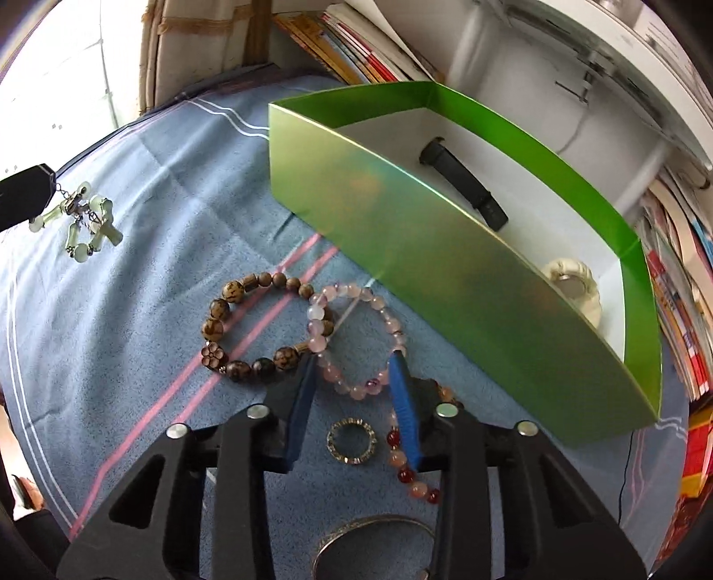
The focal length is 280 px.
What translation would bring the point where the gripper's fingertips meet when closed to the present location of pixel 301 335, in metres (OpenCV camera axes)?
(-0.027, -0.013, 0.007)

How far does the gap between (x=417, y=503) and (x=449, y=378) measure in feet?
0.226

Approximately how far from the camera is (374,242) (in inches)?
5.50

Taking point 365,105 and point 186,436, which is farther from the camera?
point 365,105

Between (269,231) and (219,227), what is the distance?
0.112 feet

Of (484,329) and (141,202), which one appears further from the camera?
(141,202)

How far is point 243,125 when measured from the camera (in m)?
0.237

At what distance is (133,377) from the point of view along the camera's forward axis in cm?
10.4

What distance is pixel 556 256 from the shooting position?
0.668ft

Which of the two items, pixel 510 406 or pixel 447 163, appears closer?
pixel 510 406

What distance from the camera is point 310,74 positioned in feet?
1.175

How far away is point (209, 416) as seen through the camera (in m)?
0.106

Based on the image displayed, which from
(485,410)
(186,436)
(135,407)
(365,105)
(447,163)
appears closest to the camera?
(186,436)

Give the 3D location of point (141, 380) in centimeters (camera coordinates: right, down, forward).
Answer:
(-10.9, 4.7, 10.5)

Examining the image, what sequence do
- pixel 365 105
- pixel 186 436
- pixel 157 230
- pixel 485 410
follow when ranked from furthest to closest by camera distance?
pixel 365 105, pixel 157 230, pixel 485 410, pixel 186 436

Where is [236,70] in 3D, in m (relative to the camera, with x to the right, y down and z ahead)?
(-0.185, -0.350, 0.303)

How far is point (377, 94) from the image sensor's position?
179 mm

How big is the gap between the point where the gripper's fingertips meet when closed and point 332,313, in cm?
3.1

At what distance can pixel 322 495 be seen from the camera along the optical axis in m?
0.096

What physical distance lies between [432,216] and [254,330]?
10.0 centimetres

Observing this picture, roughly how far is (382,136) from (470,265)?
16.5 cm

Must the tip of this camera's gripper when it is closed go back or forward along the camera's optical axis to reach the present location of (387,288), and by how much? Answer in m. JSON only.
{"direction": "forward", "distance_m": 0.028}

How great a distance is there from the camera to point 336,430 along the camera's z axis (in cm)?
11.3

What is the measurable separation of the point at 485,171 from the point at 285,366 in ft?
0.810

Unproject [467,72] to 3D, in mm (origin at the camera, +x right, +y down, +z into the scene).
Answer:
(181, -342, 302)

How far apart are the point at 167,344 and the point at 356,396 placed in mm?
102

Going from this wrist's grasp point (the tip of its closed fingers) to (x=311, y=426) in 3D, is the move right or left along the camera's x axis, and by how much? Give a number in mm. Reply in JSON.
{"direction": "left", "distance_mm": 20}
